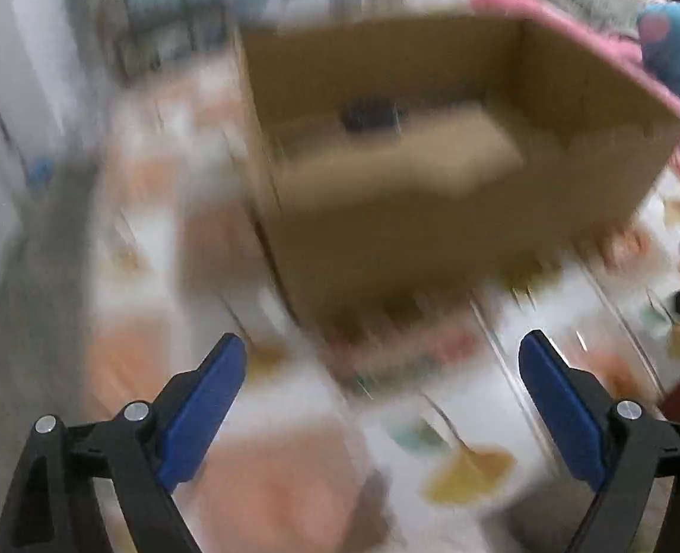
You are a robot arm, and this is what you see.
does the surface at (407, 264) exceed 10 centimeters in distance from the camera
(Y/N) Y
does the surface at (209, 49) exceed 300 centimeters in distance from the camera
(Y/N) N
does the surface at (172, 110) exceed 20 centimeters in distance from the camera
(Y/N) Y
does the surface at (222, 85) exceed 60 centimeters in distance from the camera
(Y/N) N
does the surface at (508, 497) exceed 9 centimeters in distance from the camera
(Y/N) Y
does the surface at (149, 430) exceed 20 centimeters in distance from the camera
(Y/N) N
